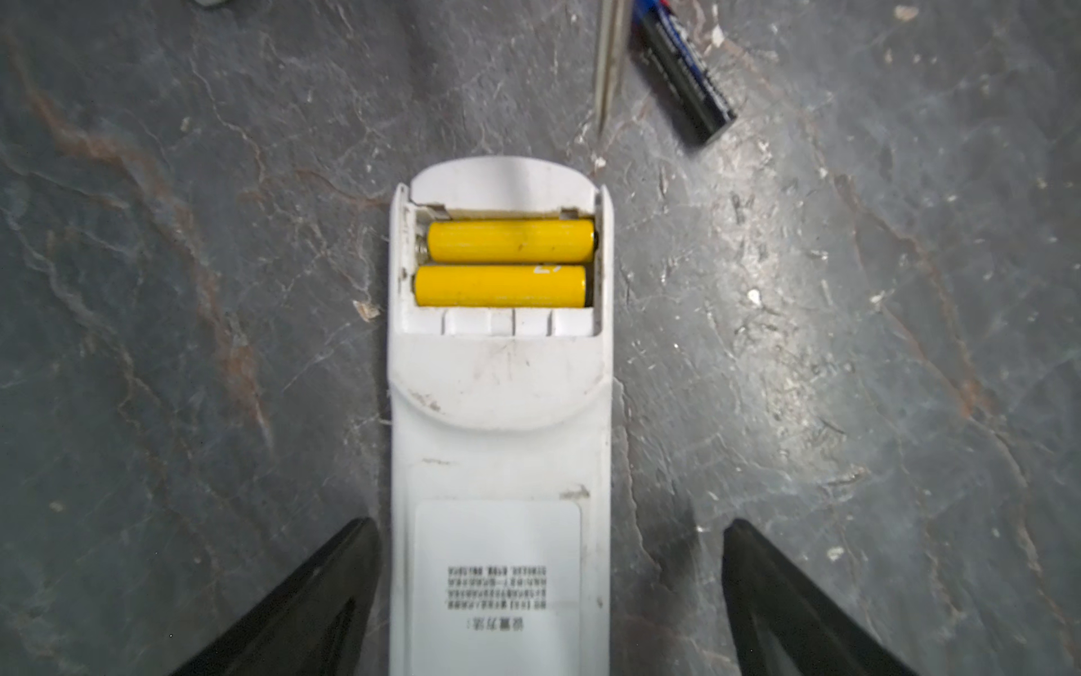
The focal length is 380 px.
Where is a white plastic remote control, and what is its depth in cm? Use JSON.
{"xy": [500, 445], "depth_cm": 9.2}
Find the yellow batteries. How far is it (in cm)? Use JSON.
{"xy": [508, 241], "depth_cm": 9.5}
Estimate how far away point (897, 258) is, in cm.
10.8
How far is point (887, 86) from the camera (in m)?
0.109
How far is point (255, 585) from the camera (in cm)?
10.9
